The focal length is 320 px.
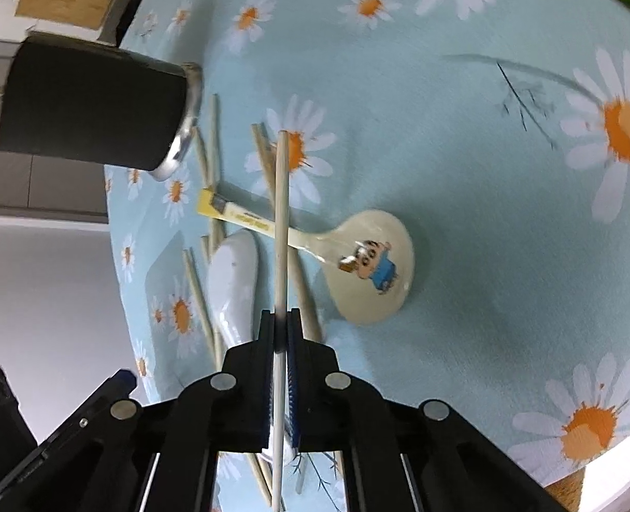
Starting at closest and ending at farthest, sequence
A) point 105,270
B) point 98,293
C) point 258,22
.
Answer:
point 258,22
point 98,293
point 105,270

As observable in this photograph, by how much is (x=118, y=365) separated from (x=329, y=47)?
1.479 m

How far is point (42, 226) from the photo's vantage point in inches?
48.25

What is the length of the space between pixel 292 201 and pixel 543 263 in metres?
0.117

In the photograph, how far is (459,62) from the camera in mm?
99

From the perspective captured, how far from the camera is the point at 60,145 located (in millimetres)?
174

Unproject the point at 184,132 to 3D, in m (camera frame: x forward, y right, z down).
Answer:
(0.230, -0.104, -0.101)

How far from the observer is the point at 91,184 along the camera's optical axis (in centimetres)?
128.1

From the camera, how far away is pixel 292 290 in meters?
0.155

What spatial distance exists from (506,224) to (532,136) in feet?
0.106

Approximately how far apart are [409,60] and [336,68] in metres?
0.040

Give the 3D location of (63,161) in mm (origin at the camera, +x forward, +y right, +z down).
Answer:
(1085, -1153, -431)

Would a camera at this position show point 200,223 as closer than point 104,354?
Yes

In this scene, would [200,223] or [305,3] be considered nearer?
[305,3]

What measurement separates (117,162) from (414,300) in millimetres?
253

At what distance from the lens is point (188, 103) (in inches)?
8.81

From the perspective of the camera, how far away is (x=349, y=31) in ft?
0.432

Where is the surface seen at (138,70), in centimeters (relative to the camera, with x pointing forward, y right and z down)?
(18.9, -13.4, -14.5)

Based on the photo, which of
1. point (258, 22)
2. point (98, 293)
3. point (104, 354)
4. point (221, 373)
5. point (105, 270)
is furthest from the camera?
point (105, 270)

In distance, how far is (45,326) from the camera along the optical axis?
100.0cm

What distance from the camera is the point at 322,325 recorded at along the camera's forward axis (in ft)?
0.470

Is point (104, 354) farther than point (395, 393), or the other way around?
point (104, 354)

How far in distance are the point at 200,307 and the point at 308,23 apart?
19.8 centimetres
